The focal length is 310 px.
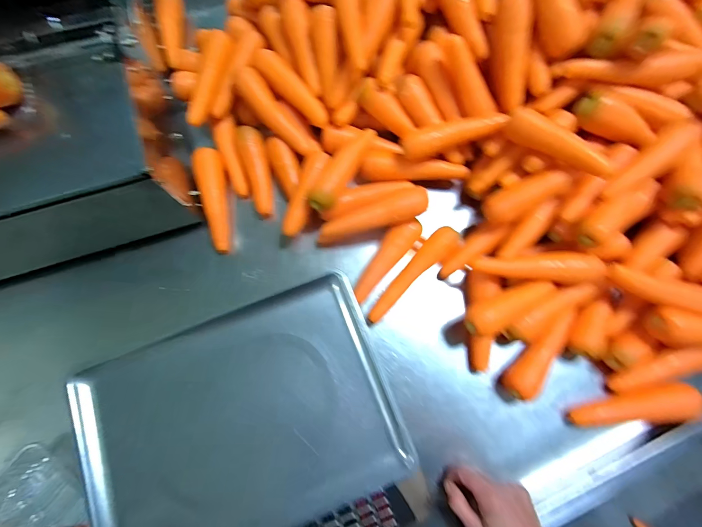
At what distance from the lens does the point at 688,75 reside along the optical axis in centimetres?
48.7

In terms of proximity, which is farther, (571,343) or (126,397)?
(571,343)

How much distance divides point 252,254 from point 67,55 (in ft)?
1.109

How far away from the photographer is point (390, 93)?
1.715 feet

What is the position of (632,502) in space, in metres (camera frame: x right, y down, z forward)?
(1.073, 0.912, 1.174)

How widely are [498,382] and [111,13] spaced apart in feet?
2.582

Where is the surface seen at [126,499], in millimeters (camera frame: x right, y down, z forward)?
(-239, 251, 328)

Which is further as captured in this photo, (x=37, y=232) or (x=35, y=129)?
(x=37, y=232)

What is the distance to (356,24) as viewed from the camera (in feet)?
1.567

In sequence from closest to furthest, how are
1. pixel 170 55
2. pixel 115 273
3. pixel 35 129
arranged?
pixel 35 129, pixel 115 273, pixel 170 55

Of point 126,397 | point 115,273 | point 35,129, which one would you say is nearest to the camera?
point 126,397

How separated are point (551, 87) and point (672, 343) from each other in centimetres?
41.5

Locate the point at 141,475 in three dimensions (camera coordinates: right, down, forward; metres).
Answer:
(-0.227, 0.230, 0.333)

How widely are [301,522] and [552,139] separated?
0.576 metres

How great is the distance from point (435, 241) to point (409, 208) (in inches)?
2.71

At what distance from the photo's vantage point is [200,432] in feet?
1.175

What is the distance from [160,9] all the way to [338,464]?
0.863 meters

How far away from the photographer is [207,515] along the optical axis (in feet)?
1.123

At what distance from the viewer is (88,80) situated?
39.9cm

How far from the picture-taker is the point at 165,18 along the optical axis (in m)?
0.616

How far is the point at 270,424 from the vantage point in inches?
14.49

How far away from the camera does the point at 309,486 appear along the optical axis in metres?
0.358

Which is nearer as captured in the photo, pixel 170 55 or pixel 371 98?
pixel 371 98
